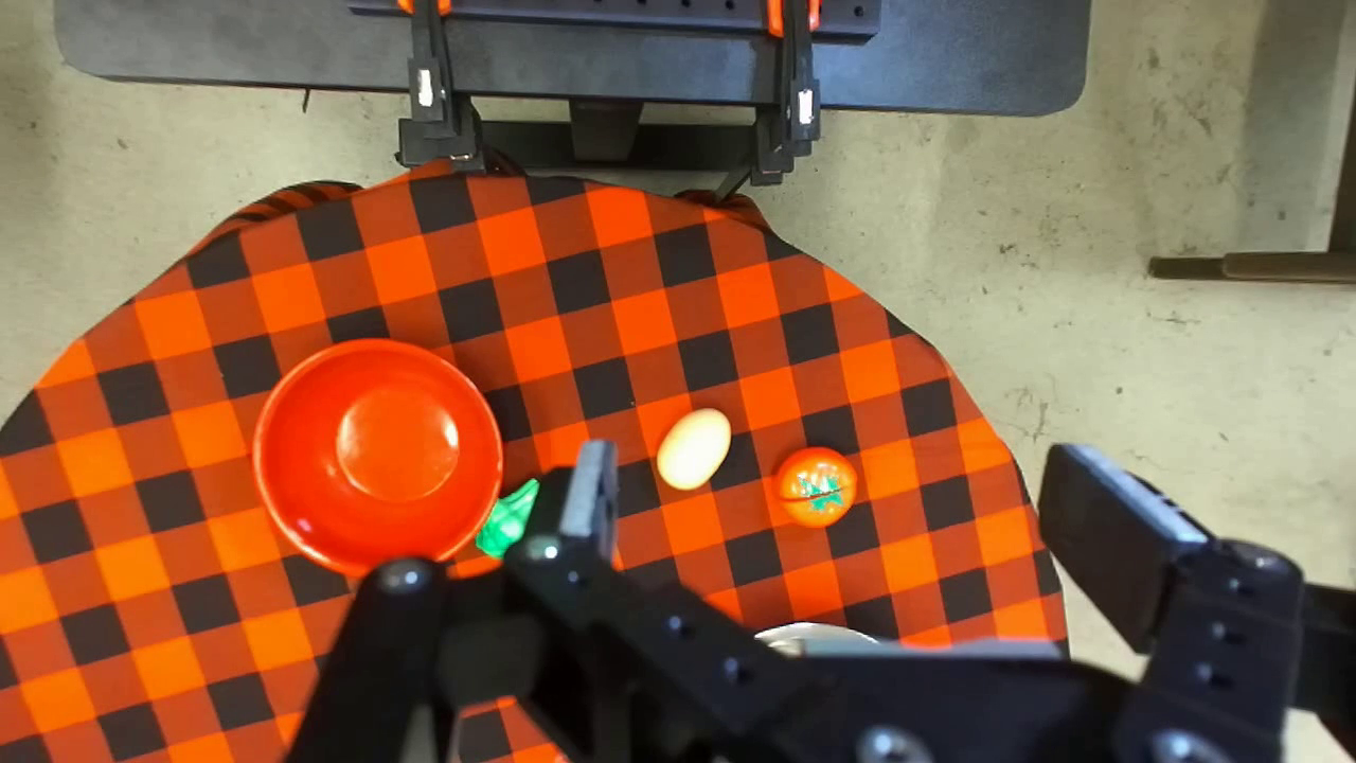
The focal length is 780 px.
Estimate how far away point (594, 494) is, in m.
0.13
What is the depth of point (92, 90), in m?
1.19
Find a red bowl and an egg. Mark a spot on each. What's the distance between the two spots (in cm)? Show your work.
Red bowl: pixel (378, 446), depth ≈ 57.5 cm
Egg: pixel (694, 446), depth ≈ 56.6 cm
Difference in the image plane ≈ 23.3 cm
Depth difference = 57.5 - 56.6 = 0.9 cm
Straight-line distance = √(difference in the image plane² + depth difference²) = √(23.3² + 0.9²) = 23.3 cm
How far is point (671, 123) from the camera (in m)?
1.23
